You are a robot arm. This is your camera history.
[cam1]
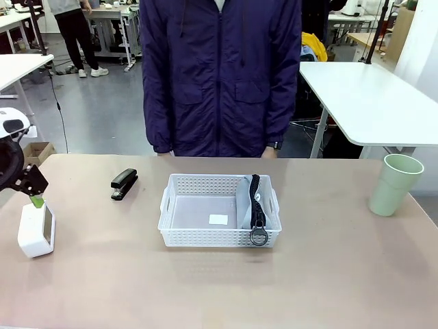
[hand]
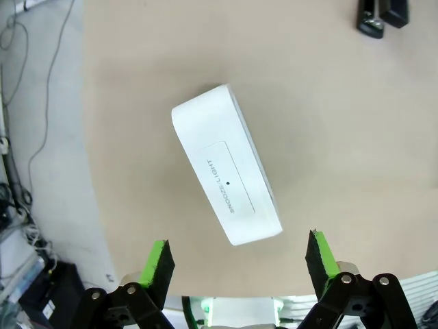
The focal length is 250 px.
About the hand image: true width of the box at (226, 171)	4.8 cm.
